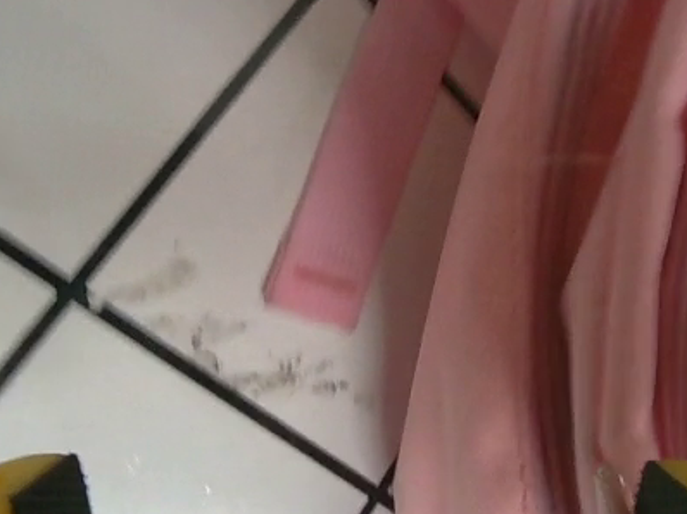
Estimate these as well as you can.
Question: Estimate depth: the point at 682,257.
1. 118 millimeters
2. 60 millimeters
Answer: 1

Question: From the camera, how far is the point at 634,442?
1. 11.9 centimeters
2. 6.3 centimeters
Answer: 1

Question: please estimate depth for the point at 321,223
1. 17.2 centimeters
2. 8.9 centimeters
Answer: 1

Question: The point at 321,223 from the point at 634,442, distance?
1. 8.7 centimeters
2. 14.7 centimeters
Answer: 1

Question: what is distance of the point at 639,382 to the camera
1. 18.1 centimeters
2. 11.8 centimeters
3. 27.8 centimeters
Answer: 2

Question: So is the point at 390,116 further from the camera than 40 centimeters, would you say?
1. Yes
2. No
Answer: 2

